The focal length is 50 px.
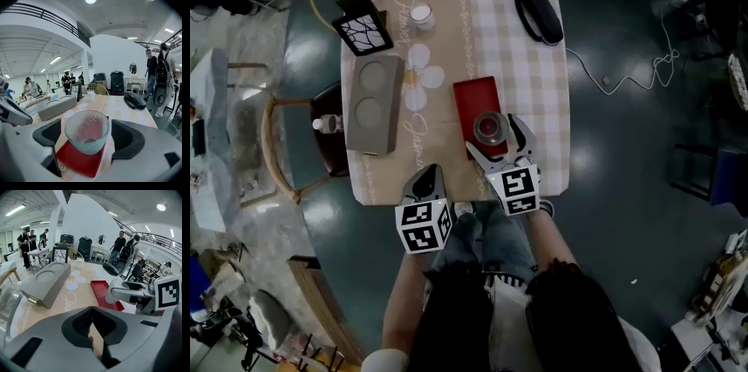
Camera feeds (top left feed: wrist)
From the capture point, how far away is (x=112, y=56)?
248.8 cm

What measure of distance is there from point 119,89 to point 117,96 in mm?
2049

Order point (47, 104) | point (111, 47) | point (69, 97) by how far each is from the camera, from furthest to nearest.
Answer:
1. point (111, 47)
2. point (69, 97)
3. point (47, 104)

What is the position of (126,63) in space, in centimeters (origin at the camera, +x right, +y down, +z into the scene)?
(183.0, -140.9, 234.3)

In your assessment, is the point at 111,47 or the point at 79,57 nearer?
the point at 111,47

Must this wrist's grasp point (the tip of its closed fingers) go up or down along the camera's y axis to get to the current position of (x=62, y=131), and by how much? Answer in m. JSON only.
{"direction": "down", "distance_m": 0.094}

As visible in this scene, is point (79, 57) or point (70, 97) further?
point (79, 57)

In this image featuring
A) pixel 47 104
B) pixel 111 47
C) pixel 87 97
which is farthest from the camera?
pixel 111 47

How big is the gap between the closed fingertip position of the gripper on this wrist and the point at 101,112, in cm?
18.6

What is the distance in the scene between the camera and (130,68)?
2.336m

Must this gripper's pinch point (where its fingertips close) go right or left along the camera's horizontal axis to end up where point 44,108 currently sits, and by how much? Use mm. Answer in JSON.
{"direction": "left", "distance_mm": 210}

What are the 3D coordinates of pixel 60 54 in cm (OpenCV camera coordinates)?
(-168.4, -209.0, 242.4)

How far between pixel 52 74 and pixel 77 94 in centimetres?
558.9

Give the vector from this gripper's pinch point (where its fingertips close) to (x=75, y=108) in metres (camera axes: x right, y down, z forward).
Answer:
(-0.079, 0.053, 0.218)

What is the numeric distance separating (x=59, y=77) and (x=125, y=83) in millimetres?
5255

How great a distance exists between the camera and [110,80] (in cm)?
275.3

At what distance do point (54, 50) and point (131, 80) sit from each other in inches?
155.60

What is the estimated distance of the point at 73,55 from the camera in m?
2.886

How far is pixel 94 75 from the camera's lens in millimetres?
2546

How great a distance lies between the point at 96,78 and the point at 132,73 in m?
1.930

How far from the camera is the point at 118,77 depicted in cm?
214.4

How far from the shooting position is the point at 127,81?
7.663 feet

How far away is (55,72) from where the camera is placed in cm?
440.0

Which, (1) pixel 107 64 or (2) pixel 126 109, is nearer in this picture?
(2) pixel 126 109

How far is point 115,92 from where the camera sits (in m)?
2.300

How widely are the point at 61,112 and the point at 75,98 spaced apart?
4.82 inches

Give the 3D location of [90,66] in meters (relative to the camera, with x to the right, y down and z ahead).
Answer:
(-0.019, -2.035, 4.160)
